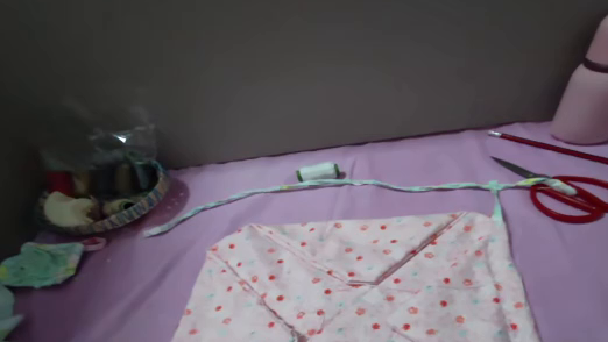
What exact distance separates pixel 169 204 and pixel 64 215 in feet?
0.38

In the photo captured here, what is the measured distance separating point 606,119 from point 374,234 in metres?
0.34

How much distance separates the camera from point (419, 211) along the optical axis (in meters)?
0.40

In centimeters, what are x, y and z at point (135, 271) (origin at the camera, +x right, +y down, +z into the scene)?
(-18.6, 14.5, 39.7)

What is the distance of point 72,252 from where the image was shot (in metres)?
0.43

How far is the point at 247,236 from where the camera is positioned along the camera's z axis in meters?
0.41

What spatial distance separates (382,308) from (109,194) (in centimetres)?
42.2

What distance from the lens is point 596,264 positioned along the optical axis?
286 millimetres

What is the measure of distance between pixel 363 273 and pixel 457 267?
8.8 centimetres

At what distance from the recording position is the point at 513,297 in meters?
0.27

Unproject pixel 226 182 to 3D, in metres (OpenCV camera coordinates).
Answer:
(-0.105, 0.026, 0.540)

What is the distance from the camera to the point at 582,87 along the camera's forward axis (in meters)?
0.45

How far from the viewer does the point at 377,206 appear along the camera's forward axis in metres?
0.43

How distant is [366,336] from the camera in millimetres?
257

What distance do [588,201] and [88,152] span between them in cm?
61.1

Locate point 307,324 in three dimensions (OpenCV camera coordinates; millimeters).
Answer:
(0, 172, 281)

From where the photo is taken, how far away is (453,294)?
278 millimetres

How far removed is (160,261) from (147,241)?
0.05 meters
